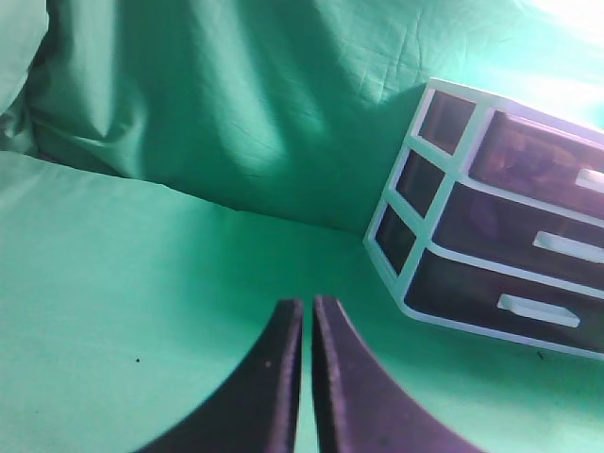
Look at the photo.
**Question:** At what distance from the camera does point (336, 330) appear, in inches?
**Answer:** Approximately 3.8 inches.

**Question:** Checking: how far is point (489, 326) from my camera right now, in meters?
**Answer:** The depth is 0.629 meters.

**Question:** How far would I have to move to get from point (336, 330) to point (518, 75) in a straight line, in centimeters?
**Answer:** It comes to 78.1 centimeters.

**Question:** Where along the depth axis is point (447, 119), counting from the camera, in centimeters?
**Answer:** Maybe 64.4 centimeters.

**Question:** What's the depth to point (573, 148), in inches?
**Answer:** 21.4 inches from the camera.

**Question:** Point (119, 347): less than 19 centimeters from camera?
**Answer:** No

